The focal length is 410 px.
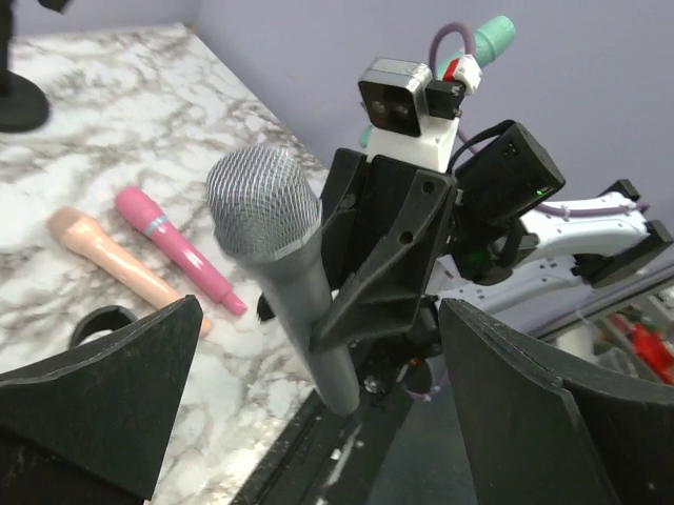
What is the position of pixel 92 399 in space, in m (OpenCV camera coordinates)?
(-0.051, 0.029, 0.084)

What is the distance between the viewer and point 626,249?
47.1cm

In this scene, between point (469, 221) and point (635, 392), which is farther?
point (469, 221)

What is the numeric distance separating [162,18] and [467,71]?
0.843 m

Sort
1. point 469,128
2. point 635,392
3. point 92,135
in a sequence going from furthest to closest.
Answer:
point 469,128 > point 92,135 > point 635,392

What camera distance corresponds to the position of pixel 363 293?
231mm

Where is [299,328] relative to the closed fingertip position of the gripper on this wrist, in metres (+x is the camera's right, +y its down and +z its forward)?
(-0.015, 0.020, 0.073)

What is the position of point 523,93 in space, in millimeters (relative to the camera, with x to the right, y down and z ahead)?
(320, -286, 711)

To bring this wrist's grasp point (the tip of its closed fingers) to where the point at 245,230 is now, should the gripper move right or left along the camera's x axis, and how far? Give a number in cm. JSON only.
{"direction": "left", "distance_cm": 3.0}

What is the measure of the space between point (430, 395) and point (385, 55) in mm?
637

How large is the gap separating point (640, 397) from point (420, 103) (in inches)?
8.50

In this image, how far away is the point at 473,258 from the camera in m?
0.368

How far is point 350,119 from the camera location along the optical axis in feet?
2.891

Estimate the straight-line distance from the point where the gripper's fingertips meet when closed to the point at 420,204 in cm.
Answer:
11.5

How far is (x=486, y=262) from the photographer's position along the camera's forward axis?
0.363m

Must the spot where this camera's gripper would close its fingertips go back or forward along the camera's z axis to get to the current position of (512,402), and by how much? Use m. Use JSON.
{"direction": "back", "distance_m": 0.060}

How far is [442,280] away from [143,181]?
62.1cm

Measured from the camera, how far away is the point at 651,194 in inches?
27.59

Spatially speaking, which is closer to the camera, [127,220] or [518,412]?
[518,412]

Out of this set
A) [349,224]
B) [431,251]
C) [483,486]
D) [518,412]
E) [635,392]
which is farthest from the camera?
[349,224]

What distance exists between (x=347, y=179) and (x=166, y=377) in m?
0.179

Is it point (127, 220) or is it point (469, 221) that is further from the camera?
point (127, 220)

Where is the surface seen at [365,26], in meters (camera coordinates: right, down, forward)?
(0.050, -0.439, 0.777)

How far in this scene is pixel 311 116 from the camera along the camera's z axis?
3.008 ft

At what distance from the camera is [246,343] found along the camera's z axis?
0.588m

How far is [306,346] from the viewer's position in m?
0.236

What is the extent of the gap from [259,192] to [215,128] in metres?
0.701
